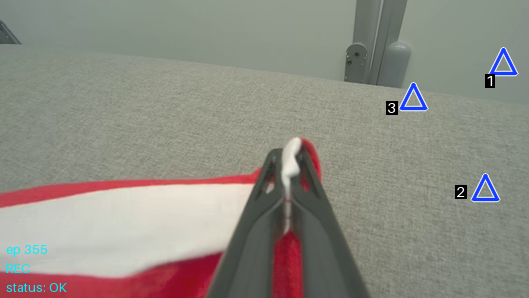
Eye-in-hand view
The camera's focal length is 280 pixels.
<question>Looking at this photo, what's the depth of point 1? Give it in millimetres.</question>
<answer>about 401 mm</answer>
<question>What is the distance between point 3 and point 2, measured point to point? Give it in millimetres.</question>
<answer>about 87 mm</answer>
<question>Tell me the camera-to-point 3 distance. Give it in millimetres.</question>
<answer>about 210 mm</answer>
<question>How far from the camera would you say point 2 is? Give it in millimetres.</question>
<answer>about 148 mm</answer>
